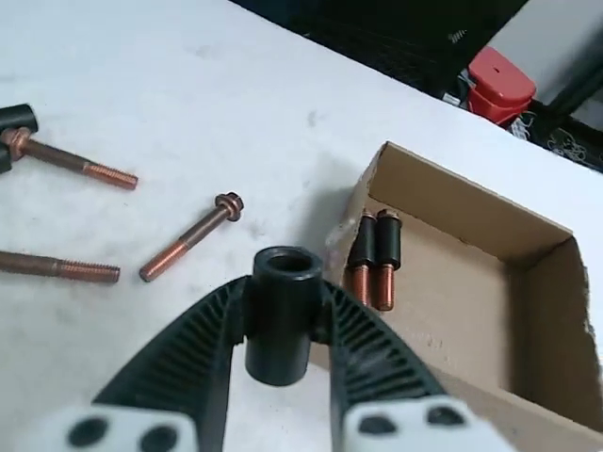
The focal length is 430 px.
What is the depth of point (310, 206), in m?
0.30
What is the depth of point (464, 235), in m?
0.31
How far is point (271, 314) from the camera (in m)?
0.12
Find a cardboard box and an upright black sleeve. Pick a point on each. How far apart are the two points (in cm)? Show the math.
Cardboard box: pixel (471, 201), depth ≈ 29.5 cm
Upright black sleeve: pixel (281, 325), depth ≈ 11.9 cm
Offset across the image ≈ 13.1 cm
Depth offset = 29.5 − 11.9 = 17.6 cm
Straight-line distance = √(offset across the image² + depth offset²) = √(13.1² + 17.6²) = 21.9 cm
